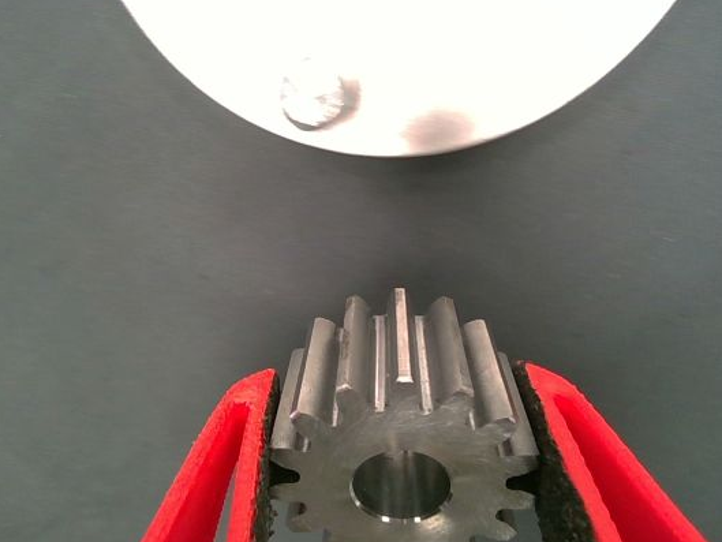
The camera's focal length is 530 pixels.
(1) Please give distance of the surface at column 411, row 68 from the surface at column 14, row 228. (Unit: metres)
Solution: Around 0.119 metres.
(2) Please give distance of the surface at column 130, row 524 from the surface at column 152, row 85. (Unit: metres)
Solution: Around 0.154 metres.
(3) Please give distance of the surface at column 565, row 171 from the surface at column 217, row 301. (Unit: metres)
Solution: Around 0.099 metres.
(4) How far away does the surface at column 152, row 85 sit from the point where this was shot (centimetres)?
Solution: Around 12.6 centimetres.
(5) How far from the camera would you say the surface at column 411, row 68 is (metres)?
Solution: Around 0.116 metres.
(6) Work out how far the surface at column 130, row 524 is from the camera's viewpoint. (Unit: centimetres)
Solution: Around 18.8 centimetres.
